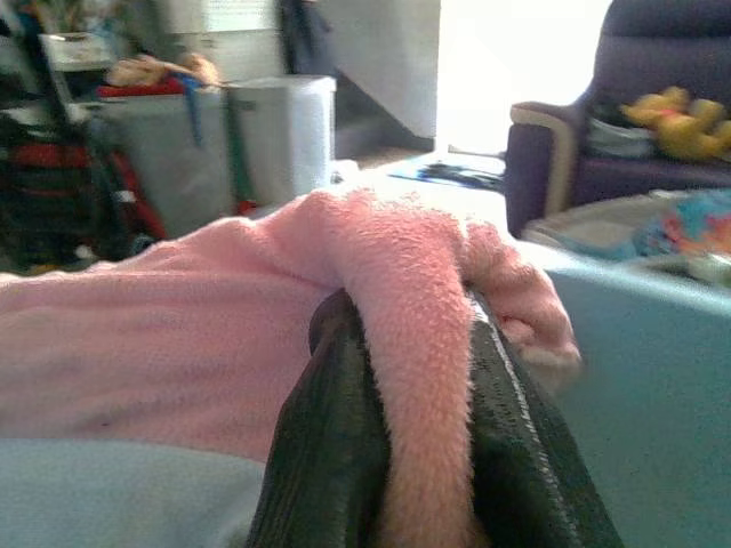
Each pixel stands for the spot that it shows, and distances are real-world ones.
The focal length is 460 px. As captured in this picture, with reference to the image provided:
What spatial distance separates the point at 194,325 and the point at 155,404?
0.063 ft

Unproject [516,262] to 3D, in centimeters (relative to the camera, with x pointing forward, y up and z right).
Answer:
(10.7, 0.2, 3.5)

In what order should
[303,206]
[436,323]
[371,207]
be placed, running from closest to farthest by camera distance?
1. [436,323]
2. [371,207]
3. [303,206]

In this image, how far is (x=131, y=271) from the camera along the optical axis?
0.415 ft

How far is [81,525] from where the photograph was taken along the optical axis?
93 millimetres

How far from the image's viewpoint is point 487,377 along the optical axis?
0.061 meters

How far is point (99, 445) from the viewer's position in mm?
103

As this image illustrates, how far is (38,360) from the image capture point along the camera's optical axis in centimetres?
11.1

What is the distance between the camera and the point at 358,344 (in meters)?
0.065

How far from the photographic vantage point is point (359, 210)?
8.5 cm

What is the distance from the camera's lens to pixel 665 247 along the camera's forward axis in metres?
1.147

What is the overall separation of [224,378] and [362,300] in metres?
0.051

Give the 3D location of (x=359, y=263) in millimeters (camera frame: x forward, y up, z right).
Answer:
(74, 1, -1)

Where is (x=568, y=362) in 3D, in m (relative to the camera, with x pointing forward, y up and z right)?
(0.116, -0.023, 0.051)

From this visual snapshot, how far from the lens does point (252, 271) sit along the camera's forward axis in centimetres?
11.5

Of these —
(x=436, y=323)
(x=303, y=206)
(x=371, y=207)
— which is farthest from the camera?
(x=303, y=206)

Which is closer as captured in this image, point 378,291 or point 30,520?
point 378,291

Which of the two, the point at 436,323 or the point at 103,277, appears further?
the point at 103,277

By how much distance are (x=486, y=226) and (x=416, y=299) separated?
0.041m

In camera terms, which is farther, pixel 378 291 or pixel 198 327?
pixel 198 327

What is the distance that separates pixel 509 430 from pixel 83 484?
9.0 centimetres
